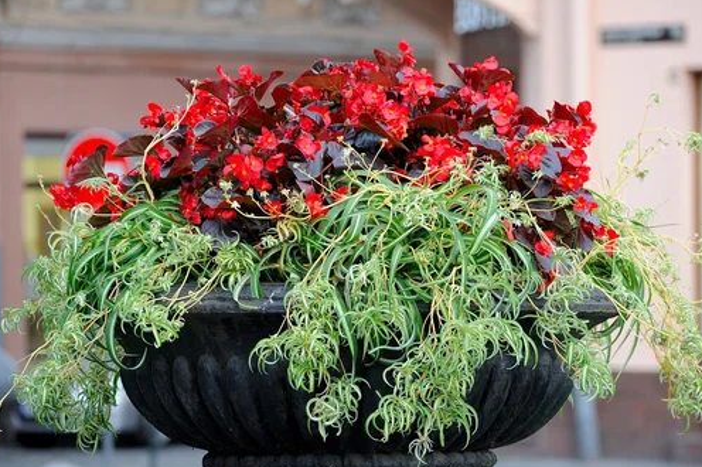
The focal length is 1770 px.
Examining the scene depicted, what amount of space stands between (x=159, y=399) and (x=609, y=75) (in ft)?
35.8

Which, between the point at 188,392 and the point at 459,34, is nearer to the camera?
the point at 188,392

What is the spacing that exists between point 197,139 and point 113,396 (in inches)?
26.5

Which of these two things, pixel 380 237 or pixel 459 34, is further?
pixel 459 34

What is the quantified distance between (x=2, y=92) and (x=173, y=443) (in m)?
7.80

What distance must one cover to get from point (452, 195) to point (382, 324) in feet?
1.18

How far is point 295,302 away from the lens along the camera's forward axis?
347 cm

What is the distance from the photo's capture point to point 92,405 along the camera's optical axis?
4089 mm

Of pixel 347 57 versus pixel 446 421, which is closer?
pixel 446 421

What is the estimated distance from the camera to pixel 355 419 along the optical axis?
355 centimetres

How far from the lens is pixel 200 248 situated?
3.60 m

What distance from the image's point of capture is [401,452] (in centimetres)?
374

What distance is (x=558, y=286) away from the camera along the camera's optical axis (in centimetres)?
363

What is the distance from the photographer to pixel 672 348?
402 cm

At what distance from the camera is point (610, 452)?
1397 centimetres

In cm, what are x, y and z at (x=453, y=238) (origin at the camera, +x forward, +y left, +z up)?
(355, -21, -1)

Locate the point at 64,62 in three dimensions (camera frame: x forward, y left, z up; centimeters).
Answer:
(2513, 407, 242)

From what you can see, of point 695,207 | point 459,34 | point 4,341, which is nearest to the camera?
point 695,207

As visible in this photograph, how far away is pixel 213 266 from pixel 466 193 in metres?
0.54

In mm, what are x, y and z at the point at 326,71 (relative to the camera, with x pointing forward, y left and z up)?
(4054, 57, 372)

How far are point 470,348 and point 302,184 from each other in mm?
519

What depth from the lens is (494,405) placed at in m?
3.69

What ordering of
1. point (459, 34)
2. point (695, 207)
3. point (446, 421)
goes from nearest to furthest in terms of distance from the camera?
point (446, 421)
point (695, 207)
point (459, 34)
